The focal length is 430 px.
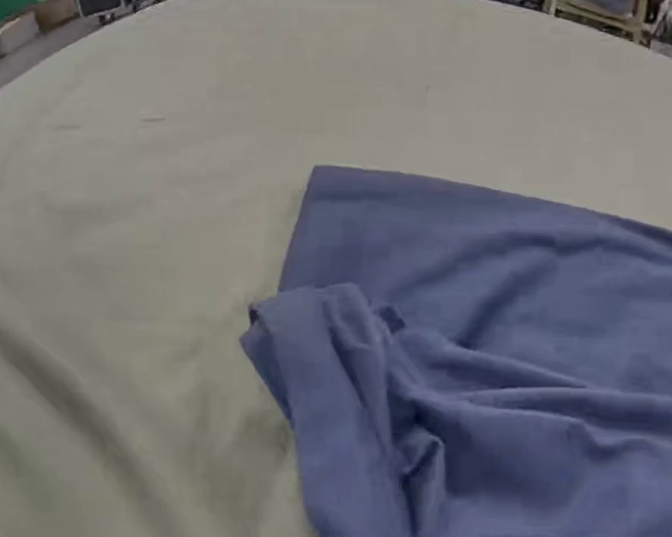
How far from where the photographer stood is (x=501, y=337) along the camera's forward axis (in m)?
0.185

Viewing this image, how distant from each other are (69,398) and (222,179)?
0.569 feet

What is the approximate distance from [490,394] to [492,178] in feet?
0.583

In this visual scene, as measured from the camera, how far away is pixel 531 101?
40.2cm

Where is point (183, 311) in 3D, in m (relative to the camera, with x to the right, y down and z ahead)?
(-0.076, 0.018, 0.209)

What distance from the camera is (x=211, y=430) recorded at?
0.531 feet

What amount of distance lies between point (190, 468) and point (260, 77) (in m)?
0.411

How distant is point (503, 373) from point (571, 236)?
10.1cm

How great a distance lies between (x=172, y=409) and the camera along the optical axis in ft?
0.556

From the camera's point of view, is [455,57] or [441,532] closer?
[441,532]

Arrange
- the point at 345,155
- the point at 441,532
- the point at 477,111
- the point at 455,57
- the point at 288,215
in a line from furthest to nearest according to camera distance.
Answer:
the point at 455,57 > the point at 477,111 > the point at 345,155 > the point at 288,215 > the point at 441,532

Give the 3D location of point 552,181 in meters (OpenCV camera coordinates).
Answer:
(0.152, -0.071, 0.288)

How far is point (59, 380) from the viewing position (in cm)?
18.3

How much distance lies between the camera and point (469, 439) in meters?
0.146

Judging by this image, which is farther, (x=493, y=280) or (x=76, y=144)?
(x=76, y=144)

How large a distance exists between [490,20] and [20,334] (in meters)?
0.839

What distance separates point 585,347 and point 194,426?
18.0 cm

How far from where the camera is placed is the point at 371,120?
0.352 meters

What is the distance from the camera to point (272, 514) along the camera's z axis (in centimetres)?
13.6

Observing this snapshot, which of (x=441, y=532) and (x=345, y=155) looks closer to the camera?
(x=441, y=532)

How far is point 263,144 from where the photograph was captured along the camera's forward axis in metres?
0.328

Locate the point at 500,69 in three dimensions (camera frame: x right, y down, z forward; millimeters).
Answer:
(184, -253, 475)

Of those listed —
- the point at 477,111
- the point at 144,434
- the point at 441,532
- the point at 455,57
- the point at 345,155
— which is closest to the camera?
the point at 441,532
